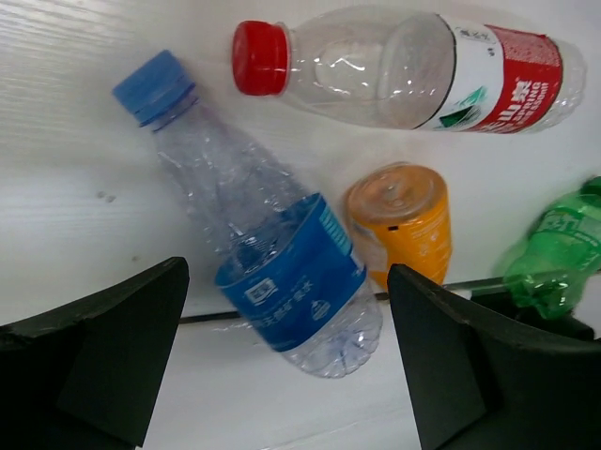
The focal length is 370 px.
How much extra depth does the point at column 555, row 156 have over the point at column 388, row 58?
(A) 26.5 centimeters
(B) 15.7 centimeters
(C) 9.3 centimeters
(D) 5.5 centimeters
(B)
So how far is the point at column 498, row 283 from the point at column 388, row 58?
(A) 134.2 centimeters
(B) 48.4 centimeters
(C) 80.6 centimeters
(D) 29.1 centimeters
(D)
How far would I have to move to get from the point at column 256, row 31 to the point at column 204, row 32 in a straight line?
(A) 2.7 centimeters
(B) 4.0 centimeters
(B)
